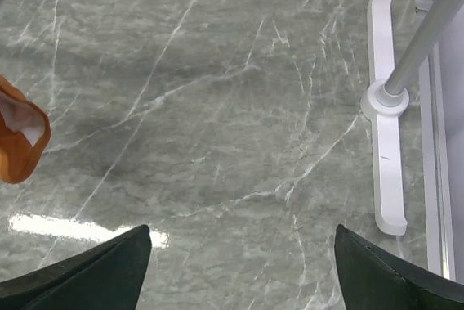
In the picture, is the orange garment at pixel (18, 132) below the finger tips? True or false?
False.
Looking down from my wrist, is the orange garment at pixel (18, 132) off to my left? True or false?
true
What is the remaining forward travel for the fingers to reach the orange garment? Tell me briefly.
Around 6.1 inches to go.
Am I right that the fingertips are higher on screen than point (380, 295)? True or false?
True.
